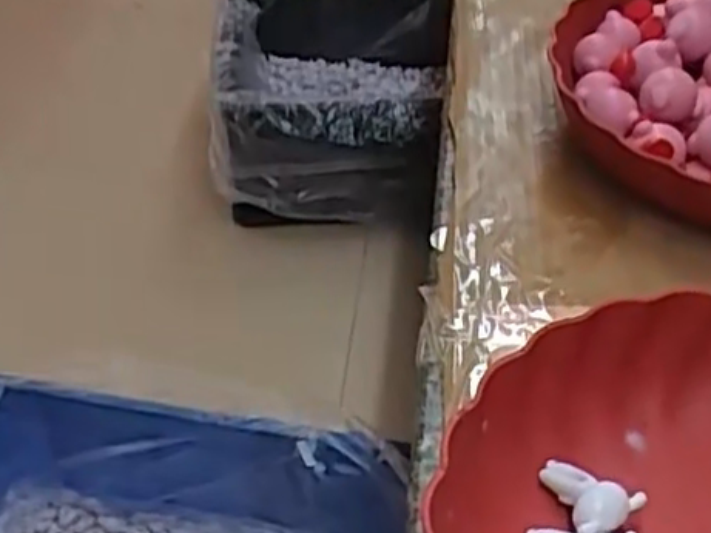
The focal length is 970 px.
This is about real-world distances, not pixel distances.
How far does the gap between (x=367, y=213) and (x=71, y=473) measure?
2.588 ft

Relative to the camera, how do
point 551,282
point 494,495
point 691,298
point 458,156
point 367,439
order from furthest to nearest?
point 367,439, point 458,156, point 551,282, point 691,298, point 494,495

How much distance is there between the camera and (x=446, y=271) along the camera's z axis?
0.483 metres

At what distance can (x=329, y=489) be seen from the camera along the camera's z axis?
1043 millimetres

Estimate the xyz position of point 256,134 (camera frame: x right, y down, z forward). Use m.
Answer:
(-0.163, -0.221, 1.632)

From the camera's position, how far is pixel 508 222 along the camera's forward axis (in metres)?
0.508

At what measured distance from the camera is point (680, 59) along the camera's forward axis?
1.777 ft

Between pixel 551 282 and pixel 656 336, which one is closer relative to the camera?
pixel 656 336

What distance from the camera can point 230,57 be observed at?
6.084 feet

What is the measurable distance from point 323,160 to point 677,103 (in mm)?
1186

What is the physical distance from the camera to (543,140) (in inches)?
22.47

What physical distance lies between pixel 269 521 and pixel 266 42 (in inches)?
54.61

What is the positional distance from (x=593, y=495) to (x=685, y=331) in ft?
0.289

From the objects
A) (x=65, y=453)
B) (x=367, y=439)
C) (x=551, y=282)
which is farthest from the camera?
(x=65, y=453)

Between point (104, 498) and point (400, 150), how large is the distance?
77.8 cm

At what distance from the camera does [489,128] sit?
577 mm

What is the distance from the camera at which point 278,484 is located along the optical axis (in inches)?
42.61

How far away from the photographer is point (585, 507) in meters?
0.348

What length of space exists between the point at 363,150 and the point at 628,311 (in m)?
1.288

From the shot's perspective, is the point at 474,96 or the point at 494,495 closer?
the point at 494,495

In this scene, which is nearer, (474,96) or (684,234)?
(684,234)

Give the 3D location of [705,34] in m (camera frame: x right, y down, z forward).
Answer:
(0.205, -0.136, 0.553)

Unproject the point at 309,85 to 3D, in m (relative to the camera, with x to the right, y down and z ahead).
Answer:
(-0.099, -0.398, 2.134)
